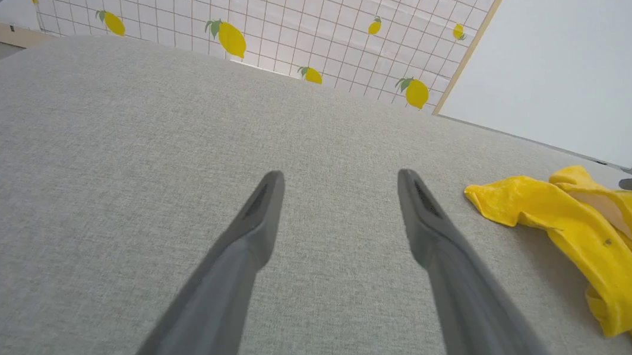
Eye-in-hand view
Seen from the camera, point [113, 29] lies at a depth of 83.1 cm.
Measured from the camera, point [594, 66] is 95.4 cm away.
Point [424, 309] is at a depth of 18.1 cm.
A straight line from point [521, 50] to point [15, 259] would be 127.7 cm long.
